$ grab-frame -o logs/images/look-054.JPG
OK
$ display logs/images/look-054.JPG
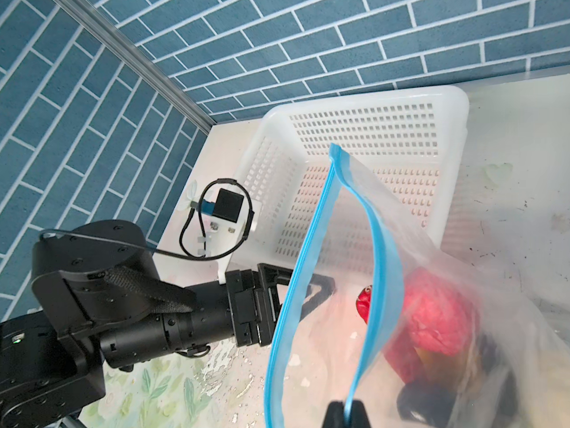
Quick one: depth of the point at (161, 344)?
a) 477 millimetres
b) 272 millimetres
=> b
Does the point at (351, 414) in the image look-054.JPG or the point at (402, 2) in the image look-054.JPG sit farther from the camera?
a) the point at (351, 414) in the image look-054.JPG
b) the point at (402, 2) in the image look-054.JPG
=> b
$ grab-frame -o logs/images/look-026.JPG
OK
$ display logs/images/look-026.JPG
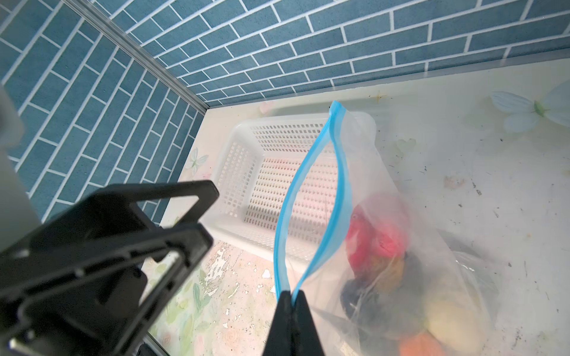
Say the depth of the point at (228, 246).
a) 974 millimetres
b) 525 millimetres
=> b
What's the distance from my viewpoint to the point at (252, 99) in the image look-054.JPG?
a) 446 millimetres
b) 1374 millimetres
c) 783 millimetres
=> c
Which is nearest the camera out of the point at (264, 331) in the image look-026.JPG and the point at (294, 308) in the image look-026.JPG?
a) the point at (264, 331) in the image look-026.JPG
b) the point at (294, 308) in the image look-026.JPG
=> b
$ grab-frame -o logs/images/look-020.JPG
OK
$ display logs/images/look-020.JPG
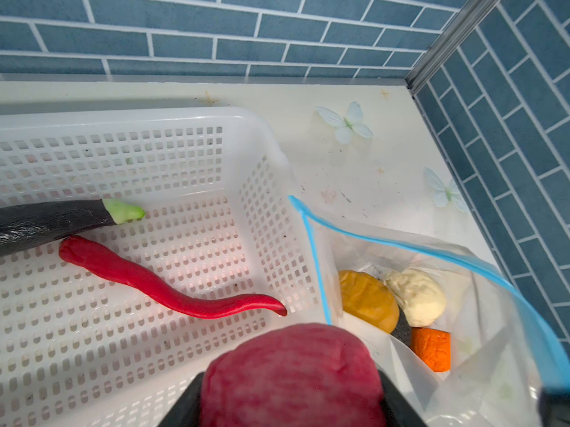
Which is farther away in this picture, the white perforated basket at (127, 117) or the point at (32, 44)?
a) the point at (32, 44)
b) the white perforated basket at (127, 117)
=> a
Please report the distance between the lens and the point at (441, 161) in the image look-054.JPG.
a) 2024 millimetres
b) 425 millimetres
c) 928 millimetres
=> b
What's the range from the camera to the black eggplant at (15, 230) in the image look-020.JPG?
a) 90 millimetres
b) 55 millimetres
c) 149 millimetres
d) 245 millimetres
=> d
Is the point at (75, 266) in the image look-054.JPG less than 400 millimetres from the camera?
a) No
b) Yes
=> b
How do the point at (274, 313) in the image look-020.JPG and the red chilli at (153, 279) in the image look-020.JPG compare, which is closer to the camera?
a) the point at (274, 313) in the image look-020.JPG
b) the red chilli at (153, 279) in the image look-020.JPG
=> b
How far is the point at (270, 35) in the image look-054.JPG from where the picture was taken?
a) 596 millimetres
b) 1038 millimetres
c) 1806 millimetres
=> a
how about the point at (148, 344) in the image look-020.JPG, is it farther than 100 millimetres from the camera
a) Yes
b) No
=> a
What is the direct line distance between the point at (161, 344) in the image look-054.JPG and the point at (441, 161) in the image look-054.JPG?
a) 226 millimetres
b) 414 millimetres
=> b
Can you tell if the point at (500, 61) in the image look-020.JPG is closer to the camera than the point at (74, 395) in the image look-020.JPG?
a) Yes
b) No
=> b
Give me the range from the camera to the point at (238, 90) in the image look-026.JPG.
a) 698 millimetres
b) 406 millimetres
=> a
